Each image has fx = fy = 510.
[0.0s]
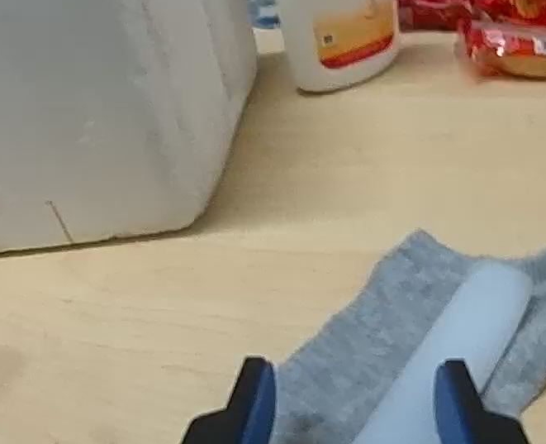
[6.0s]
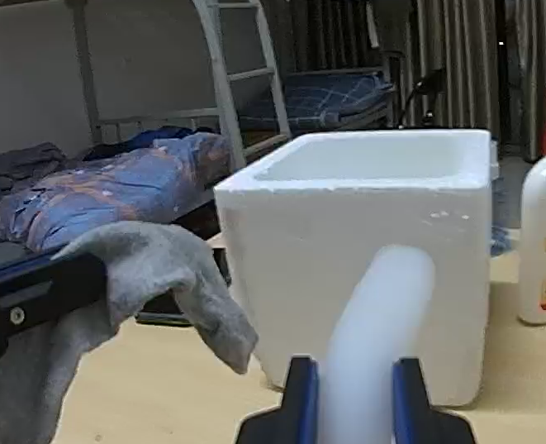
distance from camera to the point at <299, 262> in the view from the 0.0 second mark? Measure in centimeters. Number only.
19.1
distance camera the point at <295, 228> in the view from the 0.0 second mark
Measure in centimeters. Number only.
20.5
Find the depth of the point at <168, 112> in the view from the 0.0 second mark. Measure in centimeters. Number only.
18.6
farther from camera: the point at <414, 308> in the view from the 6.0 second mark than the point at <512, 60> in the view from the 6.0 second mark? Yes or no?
No.
